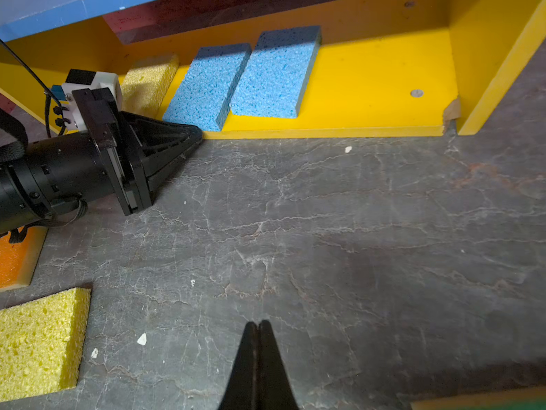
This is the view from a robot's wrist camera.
Give me the range from the camera to the yellow sponge located at (25, 353). Answer in inches. About 8.1 in.
Give me the range from the camera to the orange sponge located at (2, 272). Answer in inches. About 9.9 in.
which way to nudge the arm for the yellow sponge located at (25, 353), left or right My answer: left.
Check whether the orange sponge located at (2, 272) lies right of the TCP. Return a boolean. False
